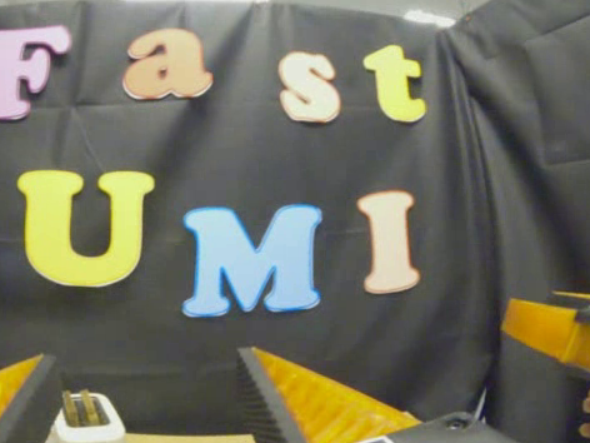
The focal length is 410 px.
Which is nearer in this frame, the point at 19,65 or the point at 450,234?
the point at 19,65

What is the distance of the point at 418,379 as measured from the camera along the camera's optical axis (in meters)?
0.79

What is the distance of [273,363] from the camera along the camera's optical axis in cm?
14.6

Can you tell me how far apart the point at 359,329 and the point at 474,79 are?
2.057 ft

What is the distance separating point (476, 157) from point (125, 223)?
0.74 meters

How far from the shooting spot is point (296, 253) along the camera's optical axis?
0.70m

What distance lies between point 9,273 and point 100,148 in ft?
0.99

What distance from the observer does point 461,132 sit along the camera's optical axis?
0.81 m

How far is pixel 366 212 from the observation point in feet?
2.44

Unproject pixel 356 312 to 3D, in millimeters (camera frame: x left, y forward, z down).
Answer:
(-125, 733, 189)

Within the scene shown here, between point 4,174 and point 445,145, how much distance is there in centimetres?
87.7

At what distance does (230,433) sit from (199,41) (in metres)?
0.87

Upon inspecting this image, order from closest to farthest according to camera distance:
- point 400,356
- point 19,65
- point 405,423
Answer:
point 405,423 → point 19,65 → point 400,356

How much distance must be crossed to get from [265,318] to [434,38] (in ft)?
2.60

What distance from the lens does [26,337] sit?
55.0cm

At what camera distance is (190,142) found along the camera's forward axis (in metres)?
0.67

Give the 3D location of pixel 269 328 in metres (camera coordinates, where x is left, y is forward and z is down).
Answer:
(0.035, 0.693, 0.214)

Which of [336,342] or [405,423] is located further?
[336,342]

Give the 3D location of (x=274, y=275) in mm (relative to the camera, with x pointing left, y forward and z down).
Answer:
(32, 694, 107)

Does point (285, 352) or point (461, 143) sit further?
point (461, 143)

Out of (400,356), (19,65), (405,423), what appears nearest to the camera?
(405,423)

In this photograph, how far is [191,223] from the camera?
650 mm

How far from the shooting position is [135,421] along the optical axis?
0.63m
